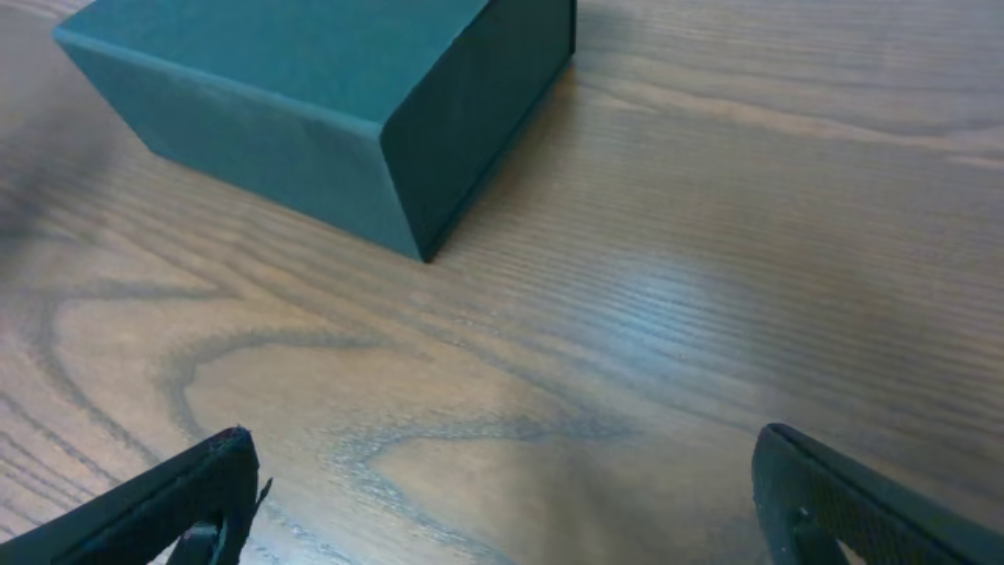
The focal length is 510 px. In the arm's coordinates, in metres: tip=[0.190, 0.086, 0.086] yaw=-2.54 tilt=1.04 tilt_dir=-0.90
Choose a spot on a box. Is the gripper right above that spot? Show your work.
Box: pixel (347, 104)
Where the gripper would land: (531, 543)
Offset right in the picture ≈ -0.056 m
Offset up in the picture ≈ 0.131 m
Picture right, in the arm's axes = (cos(yaw), sin(yaw)) = (cos(-2.54), sin(-2.54)) = (-0.824, -0.566)
Picture up, in the arm's axes = (-sin(yaw), cos(yaw)) = (0.566, -0.824)
Move = offset right · picture right + offset up · picture up = -0.056 · (-0.824, -0.566) + 0.131 · (0.566, -0.824) = (0.120, -0.076) m
New position = tip + move = (0.190, 0.086) + (0.120, -0.076) = (0.310, 0.010) m
Distance to move = √(0.120² + (-0.076)²) = 0.142 m
Lined up (within 0.02 m)? 0.142 ≥ 0.02, so no
